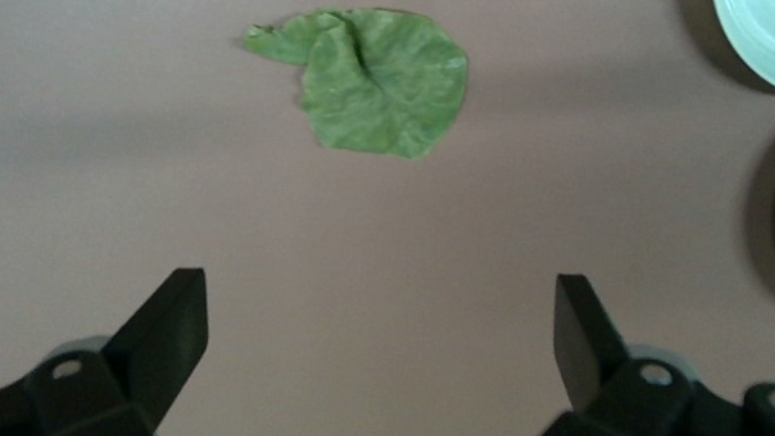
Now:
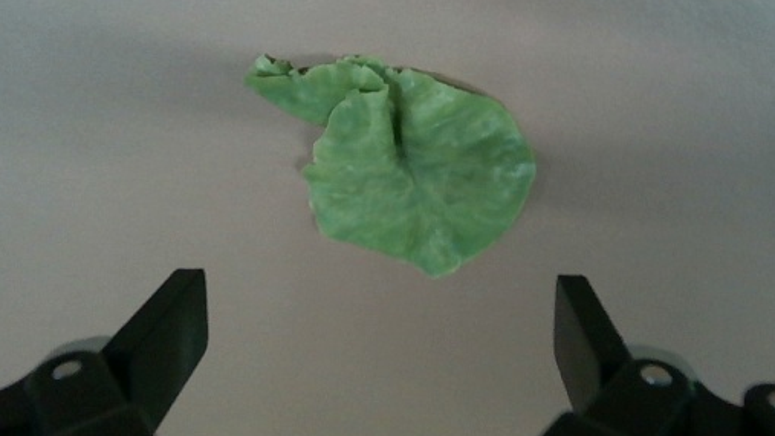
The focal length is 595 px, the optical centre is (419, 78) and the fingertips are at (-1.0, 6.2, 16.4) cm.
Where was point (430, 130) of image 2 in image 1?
[382, 48]
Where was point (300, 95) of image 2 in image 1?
[283, 45]
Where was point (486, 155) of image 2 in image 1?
[427, 57]
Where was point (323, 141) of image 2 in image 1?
[308, 75]
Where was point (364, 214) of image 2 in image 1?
[351, 123]
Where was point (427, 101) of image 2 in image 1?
[374, 26]
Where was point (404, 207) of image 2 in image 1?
[378, 110]
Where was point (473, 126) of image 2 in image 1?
[413, 38]
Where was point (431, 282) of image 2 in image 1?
[412, 164]
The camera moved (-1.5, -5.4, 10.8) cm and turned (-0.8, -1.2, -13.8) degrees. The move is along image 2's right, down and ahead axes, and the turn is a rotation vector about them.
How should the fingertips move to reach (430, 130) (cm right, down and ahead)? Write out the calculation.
In image 1: (382, 48)
Lens distortion: small
With the camera's turn undone = (382, 48) rotated by (0.8, 1.2, 13.8) degrees = (404, 33)
Parallax in y = 33 - 130 = -97 px
Pixels from centre = 33 - 78 = -45 px
Depth = (focal length * move down - pixels from centre * move ahead) / parallax = (595 * (-5.4) - (-45) * 10.8) / (-97) = (-3213 - (-486)) / (-97) = -2727 / (-97) = 28.1 cm
Right of the camera = (x - centre x) * depth / focal length = (430 - 419) * 28.1 / 595 = 0.5 cm
Down from the camera = (y - centre y) * depth / focal length = (130 - 78) * 28.1 / 595 = 2.5 cm
From the fingertips = (right, down, depth) - fingertips = (0.5, 2.5, 28.1) - (-1.0, 6.2, 16.4) = (1.5, -3.7, 11.7) cm
Between the fingers? no
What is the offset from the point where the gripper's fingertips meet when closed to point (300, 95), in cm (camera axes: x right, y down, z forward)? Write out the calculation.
In image 1: (283, 45)
Lens distortion: small
With the camera's turn undone = (283, 45) rotated by (0.8, 1.2, 13.8) degrees = (309, 7)
Parallax in y = 7 - 95 = -88 px
Pixels from centre = 7 - 78 = -71 px
Depth = (focal length * move down - pixels from centre * move ahead) / parallax = (595 * (-5.4) - (-71) * 10.8) / (-88) = (-3213 - (-766.8)) / (-88) = -2446.2 / (-88) = 27.8 cm
Right of the camera = (x - centre x) * depth / focal length = (300 - 419) * 27.8 / 595 = -5.6 cm
Down from the camera = (y - centre y) * depth / focal length = (95 - 78) * 27.8 / 595 = 0.8 cm
From the fingertips = (right, down, depth) - fingertips = (-5.6, 0.8, 27.8) - (-1.0, 6.2, 16.4) = (-4.6, -5.4, 11.4) cm
Between the fingers? no
